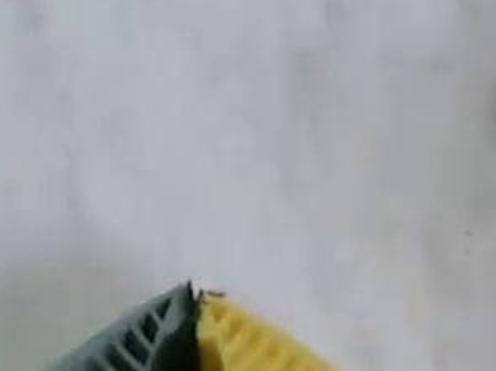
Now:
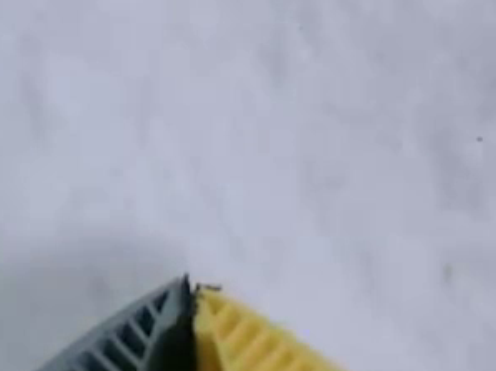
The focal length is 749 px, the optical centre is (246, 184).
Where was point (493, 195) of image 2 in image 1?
[477, 296]
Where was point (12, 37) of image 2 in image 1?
[59, 148]
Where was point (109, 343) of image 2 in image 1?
on the gripper
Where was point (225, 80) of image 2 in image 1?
[242, 189]
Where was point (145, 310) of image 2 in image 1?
on the gripper
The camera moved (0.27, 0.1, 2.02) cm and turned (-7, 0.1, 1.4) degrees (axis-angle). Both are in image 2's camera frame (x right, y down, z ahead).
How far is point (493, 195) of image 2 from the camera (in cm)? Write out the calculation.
In image 1: (477, 296)
Lens distortion: small
Corrected for the turn = (477, 296) rotated by (7, -0.1, -1.4) degrees = (475, 198)
Parallax in x = 475 - 493 = -18 px
Pixels from centre = 475 - 246 = 229 px
Depth = (focal length × move right - pixels from centre × move ahead) / parallax = (749 × 0.27 - 229 × 2.02) / (-18) = (202.23 - 462.58) / (-18) = -260.35 / (-18) = 14.5 cm
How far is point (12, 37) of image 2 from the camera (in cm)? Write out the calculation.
In image 1: (59, 148)
Lens distortion: small
Corrected for the turn = (59, 148) rotated by (7, -0.1, -1.4) degrees = (53, 60)
Parallax in x = 53 - 12 = 41 px
Pixels from centre = 53 - 246 = -193 px
Depth = (focal length × move right - pixels from centre × move ahead) / parallax = (749 × 0.27 - (-193) × 2.02) / 41 = (202.23 - (-389.86)) / 41 = 592.09 / 41 = 14.4 cm
